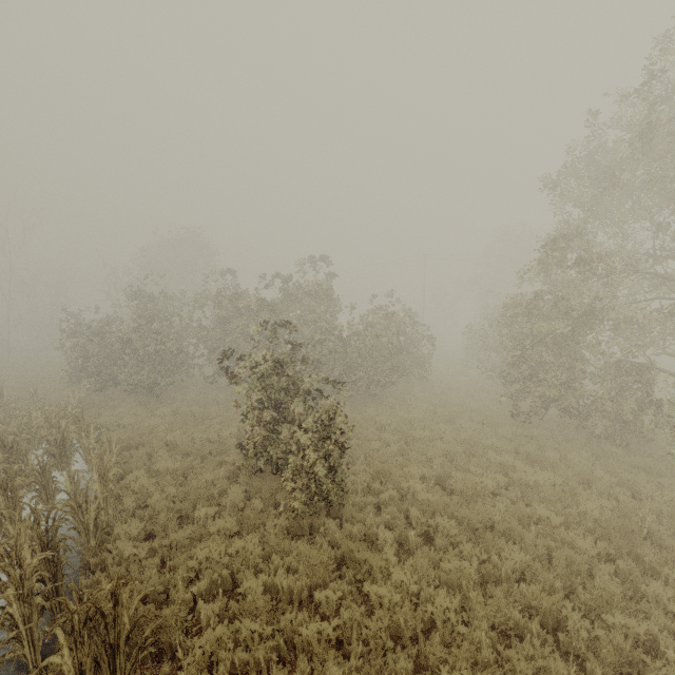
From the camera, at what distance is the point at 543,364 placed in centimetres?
1280

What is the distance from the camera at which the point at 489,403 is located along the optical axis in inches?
634

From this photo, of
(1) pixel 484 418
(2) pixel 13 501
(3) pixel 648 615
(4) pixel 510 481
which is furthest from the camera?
(1) pixel 484 418

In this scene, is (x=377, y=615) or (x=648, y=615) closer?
(x=377, y=615)

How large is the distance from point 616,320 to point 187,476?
1467 centimetres

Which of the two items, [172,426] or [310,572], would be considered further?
[172,426]

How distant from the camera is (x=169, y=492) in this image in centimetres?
893

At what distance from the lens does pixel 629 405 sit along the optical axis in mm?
10977

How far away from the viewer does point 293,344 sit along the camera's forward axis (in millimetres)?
8938

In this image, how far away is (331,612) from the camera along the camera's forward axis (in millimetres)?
5520

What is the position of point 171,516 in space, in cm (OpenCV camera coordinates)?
(-369, 397, 750)

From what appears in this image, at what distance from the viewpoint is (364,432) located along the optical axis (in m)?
12.7

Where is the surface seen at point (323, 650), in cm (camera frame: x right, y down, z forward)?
(-20, 450, 486)

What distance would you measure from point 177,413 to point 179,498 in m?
7.58

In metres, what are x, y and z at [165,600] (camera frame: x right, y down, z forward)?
(-2.98, 4.55, 5.84)

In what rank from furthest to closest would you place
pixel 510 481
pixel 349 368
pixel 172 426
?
pixel 349 368
pixel 172 426
pixel 510 481

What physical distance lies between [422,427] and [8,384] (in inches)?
985

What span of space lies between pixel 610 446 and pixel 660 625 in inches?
270

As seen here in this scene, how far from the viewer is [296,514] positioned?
24.0 ft

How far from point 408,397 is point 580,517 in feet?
34.7

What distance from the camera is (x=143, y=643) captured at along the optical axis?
16.3 ft

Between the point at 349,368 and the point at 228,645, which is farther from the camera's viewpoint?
the point at 349,368
